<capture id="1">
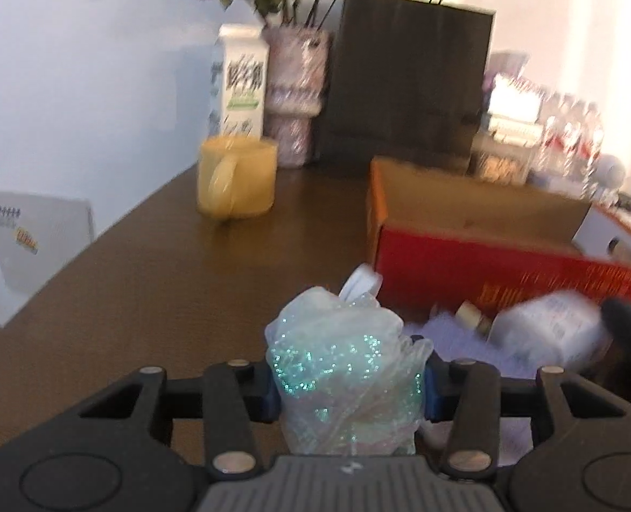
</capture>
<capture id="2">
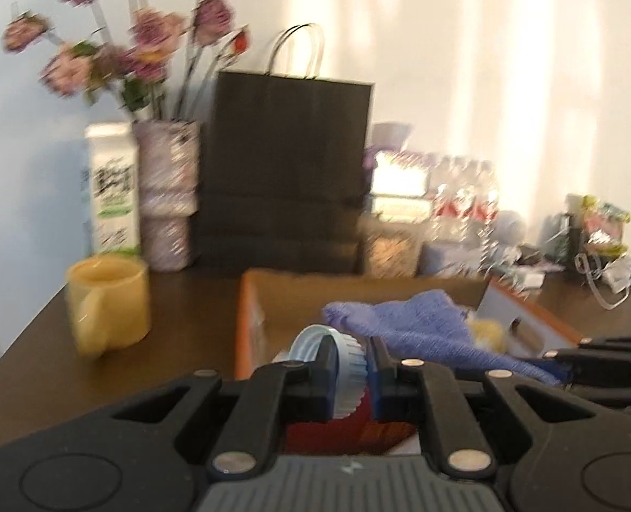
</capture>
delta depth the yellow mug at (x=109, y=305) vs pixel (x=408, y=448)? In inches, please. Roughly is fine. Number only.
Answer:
5
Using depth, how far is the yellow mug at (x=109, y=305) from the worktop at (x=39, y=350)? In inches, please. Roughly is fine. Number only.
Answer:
4
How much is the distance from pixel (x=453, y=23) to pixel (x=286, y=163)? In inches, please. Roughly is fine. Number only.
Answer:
18
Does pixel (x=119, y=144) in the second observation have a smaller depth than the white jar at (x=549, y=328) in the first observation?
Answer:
Nope.
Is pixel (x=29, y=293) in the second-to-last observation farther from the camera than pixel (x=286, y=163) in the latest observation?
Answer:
Yep.
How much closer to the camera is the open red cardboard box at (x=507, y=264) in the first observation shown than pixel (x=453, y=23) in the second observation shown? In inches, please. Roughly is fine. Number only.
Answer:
16
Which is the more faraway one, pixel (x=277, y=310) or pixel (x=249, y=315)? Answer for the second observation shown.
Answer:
pixel (x=277, y=310)
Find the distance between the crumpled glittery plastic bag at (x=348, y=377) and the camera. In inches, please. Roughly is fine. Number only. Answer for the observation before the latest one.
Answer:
5
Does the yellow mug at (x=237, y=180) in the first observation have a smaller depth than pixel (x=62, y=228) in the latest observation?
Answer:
Yep.
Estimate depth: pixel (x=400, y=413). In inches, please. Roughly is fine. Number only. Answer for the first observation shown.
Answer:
5
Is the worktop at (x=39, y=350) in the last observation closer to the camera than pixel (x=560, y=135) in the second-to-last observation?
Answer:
Yep.
